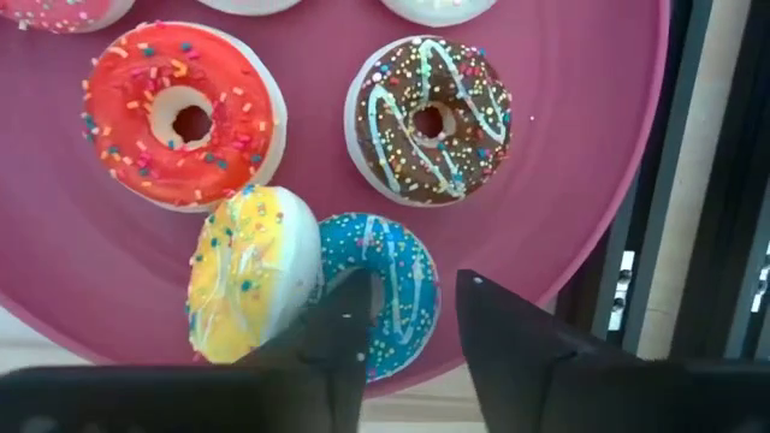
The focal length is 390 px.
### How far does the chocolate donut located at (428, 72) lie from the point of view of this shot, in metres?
0.108 metres from the camera.

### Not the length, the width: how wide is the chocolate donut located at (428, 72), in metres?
The chocolate donut located at (428, 72): about 0.047 metres.

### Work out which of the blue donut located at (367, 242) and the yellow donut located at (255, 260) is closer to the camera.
It looks like the yellow donut is nearer.

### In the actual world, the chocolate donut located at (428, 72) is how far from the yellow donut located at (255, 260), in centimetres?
About 6.8 centimetres.

